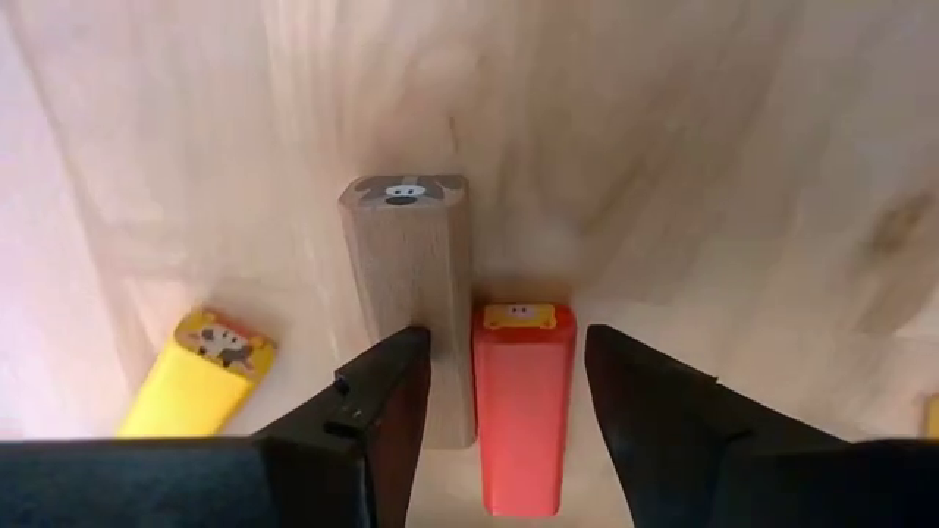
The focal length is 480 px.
Hey, is the tan block at 407,286 within 1 cm of your fingertips right now? (yes/no)
=> no
What's the remaining forward stroke to the yellow block at 192,383? (in cm)
=> 0.9 cm
What's the left-right separation from the fingertips to the yellow block at 192,383? (in cm)
=> left 8.3 cm
how much sideways and how much vertical for the gripper to target the red block at 523,404
(in cm)
=> right 0.2 cm and down 1.7 cm
Up or down from the gripper's aim in the wrist cam: how far to the yellow block at 192,383? (in cm)
=> down 1.5 cm
